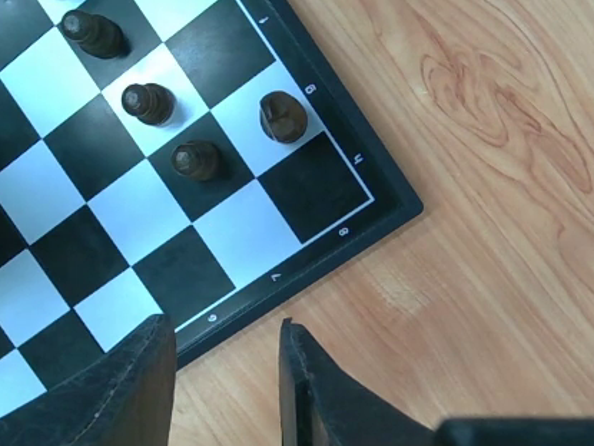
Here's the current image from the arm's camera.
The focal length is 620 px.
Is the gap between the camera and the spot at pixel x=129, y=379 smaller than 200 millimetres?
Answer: Yes.
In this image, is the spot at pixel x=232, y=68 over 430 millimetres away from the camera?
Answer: No.
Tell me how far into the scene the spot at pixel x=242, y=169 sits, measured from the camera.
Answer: 240 millimetres.
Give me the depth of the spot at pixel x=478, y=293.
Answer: 255 millimetres.
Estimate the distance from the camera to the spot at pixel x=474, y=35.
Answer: 246 millimetres.
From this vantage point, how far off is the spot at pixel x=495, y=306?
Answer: 255 millimetres.
